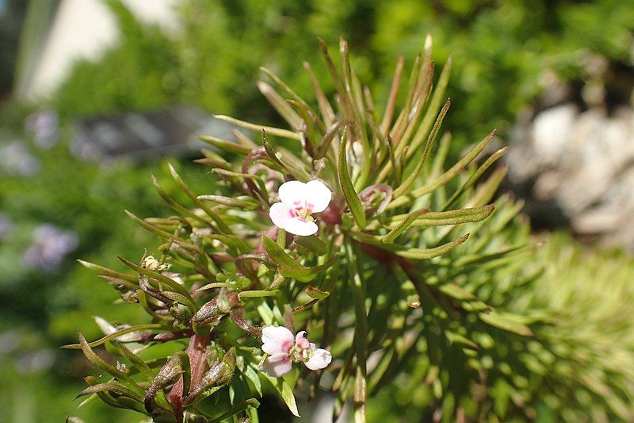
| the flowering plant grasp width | 89mm |
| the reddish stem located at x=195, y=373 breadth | 4mm |
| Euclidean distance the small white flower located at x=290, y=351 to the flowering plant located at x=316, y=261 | 21mm |
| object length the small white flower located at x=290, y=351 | 11mm |
